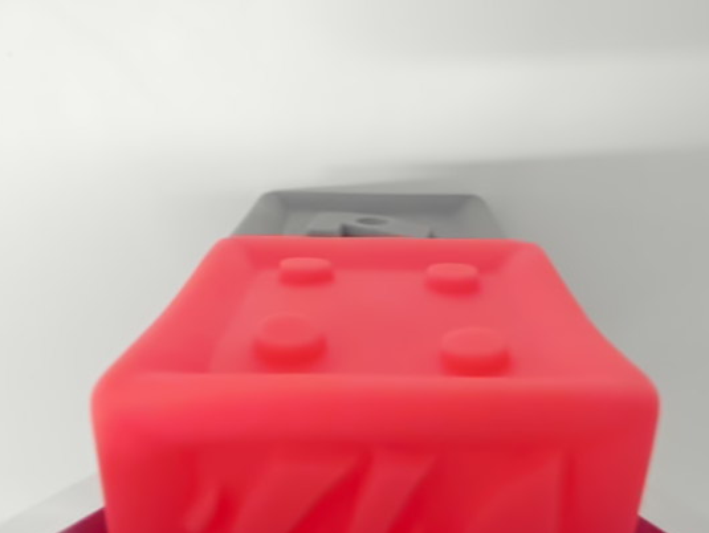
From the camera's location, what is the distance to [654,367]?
177 millimetres

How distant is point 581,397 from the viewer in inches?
2.65

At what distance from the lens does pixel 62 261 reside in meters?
0.174

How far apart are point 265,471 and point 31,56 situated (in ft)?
0.431

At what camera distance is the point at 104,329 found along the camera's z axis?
0.179m

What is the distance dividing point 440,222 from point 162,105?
0.072 meters

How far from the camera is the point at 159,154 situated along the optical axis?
0.165 meters

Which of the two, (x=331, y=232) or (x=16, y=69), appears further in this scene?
(x=16, y=69)

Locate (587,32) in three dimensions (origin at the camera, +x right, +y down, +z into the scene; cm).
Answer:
(5.4, -5.4, 15.3)

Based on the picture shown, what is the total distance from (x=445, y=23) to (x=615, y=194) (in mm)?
59

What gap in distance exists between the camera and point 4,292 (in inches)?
6.96

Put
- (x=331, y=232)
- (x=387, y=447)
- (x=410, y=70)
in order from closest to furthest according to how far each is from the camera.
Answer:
(x=387, y=447) < (x=331, y=232) < (x=410, y=70)

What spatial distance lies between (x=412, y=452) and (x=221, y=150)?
11.4cm

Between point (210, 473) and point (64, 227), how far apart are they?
12.1 cm

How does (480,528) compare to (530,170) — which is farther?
(530,170)

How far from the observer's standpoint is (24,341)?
0.594ft

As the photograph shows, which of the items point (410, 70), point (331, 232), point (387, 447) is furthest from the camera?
point (410, 70)

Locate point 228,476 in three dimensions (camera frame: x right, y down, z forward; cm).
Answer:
(-1.3, 2.1, 6.9)

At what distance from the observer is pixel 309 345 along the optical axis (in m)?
0.072

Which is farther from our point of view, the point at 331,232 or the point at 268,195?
the point at 268,195

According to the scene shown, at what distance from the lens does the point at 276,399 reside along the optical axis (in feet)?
0.218

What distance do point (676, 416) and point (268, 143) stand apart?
13.1cm

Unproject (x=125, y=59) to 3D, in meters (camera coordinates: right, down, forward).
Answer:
(-0.053, -0.048, 0.158)
